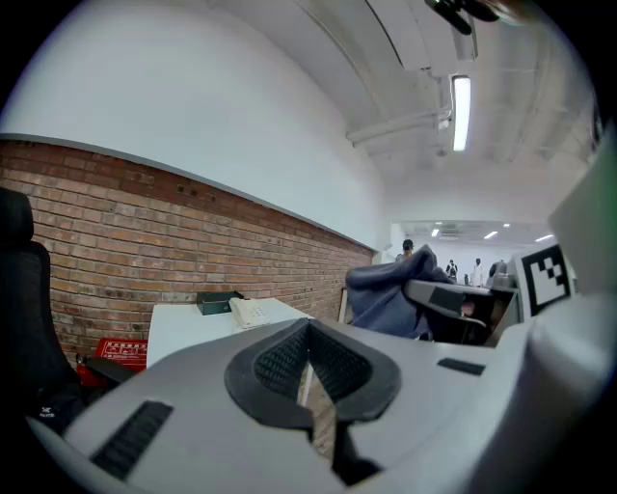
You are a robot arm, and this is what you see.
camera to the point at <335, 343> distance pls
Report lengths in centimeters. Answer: Roughly 7.7 centimetres from the viewpoint.
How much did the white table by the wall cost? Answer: The photo can't show what the table cost.
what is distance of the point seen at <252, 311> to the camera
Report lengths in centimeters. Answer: That's 69.1 centimetres.
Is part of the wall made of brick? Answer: Yes, the lower part is.
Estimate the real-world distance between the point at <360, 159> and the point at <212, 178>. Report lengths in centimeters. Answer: Around 224.0 centimetres.
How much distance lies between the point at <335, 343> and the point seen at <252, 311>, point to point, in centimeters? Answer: Roughly 74.0 centimetres in a straight line.
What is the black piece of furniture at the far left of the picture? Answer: An office chair
